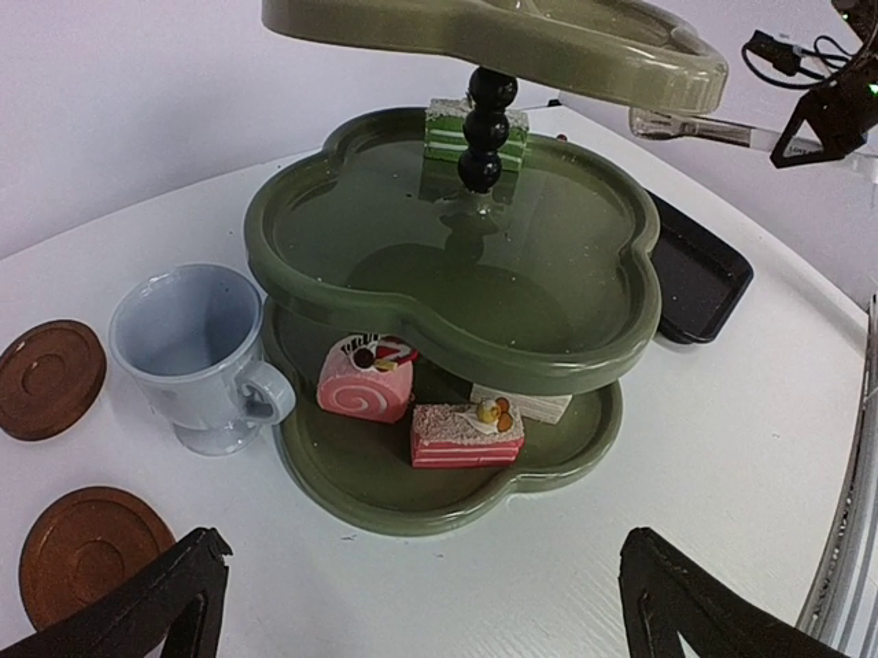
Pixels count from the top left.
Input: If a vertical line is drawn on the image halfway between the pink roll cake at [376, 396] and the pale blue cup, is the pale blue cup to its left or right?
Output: Left
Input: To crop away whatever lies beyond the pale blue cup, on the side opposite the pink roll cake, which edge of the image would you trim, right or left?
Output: Left
